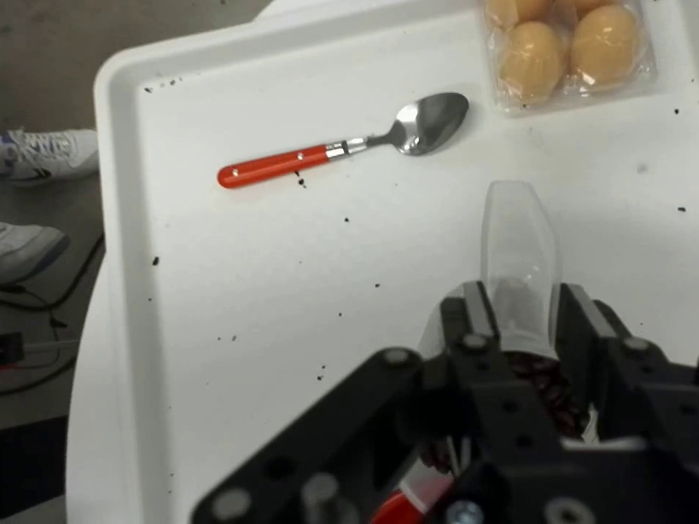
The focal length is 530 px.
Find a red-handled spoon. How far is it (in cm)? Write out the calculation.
Pixel: (312, 155)
Edge pixels: (265, 181), (467, 111)
Apparent span = sqrt((467 - 265)^2 + (181 - 111)^2) = 214 px
Actual span ≈ 15.7 cm
Depth = focal length * actual span / apparent span = 530 * 15.7 / 214 = 38.9 cm
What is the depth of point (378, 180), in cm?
38.7
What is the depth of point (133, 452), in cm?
36.6
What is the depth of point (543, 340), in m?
0.171
